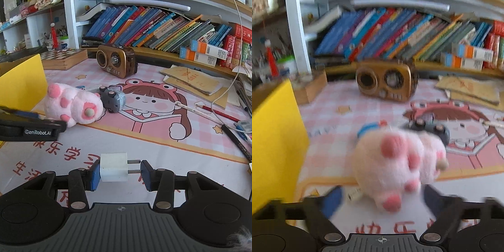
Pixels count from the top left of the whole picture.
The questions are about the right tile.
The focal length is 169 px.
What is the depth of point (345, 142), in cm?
27.2
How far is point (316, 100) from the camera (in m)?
0.40
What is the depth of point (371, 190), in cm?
15.8
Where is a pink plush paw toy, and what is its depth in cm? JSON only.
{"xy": [394, 165], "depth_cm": 14.5}
